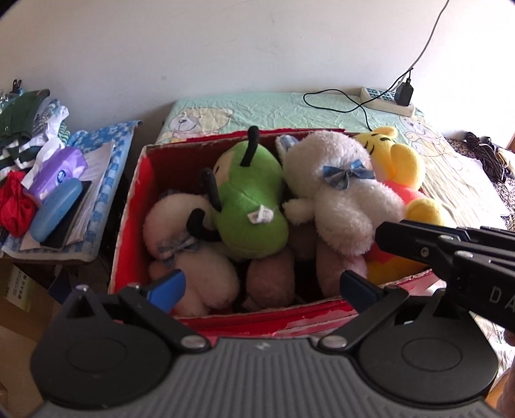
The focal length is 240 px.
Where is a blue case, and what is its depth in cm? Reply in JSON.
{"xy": [61, 199], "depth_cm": 32.5}
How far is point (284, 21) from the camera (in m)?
0.462
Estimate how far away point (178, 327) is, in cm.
6.6
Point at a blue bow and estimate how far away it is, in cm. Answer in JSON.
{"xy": [338, 177], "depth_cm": 18.0}
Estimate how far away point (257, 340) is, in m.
0.060
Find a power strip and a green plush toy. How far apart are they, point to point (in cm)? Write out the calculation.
Power strip: at (385, 103), depth ≈ 57.1 cm
Green plush toy: at (244, 185), depth ≈ 19.1 cm
Offset in the image plane ≈ 46.3 cm
Depth offset = 57.1 - 19.1 = 38.0 cm
Distance = √(offset in the image plane² + depth offset²) = √(46.3² + 38.0²) = 59.9 cm
